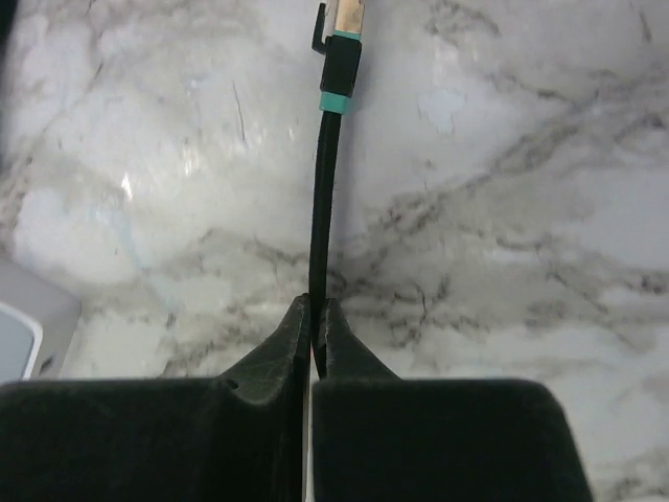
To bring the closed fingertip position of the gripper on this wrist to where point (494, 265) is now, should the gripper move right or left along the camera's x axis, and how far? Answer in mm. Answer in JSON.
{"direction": "right", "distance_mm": 64}

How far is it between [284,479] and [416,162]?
0.353ft

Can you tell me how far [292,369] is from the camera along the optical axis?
84 millimetres

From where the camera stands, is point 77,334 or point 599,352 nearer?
point 599,352

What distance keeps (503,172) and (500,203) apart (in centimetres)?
1.1

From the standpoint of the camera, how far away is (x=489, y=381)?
0.03 m

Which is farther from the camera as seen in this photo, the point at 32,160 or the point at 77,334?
the point at 77,334

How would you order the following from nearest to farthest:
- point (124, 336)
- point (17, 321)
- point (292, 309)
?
point (292, 309) < point (17, 321) < point (124, 336)

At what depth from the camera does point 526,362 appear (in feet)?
0.54

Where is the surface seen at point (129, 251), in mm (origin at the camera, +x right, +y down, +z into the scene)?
(-84, -1, 164)

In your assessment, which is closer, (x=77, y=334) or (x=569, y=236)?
(x=569, y=236)

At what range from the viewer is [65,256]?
168 millimetres

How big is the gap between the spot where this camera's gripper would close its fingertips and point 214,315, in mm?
51

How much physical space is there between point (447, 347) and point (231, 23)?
141mm

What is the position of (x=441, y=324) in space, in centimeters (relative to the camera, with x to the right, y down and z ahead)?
(4.1, 2.8, 16.1)

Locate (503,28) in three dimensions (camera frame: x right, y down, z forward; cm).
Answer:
(5.1, -6.9, 12.5)

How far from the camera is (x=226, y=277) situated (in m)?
0.16

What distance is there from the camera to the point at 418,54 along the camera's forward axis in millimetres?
129

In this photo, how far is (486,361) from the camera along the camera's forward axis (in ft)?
0.54

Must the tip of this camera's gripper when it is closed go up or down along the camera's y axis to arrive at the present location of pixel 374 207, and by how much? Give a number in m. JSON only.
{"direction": "up", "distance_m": 0.036}

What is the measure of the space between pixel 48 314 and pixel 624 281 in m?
0.22

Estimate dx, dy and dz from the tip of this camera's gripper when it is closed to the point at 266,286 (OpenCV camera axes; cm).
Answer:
(-2.3, -0.7, 1.4)

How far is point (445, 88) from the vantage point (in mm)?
132

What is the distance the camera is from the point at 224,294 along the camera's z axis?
0.17m

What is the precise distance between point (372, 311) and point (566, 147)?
8.9 cm

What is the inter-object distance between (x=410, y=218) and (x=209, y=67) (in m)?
0.09

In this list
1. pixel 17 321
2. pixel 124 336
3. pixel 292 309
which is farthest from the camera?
pixel 124 336
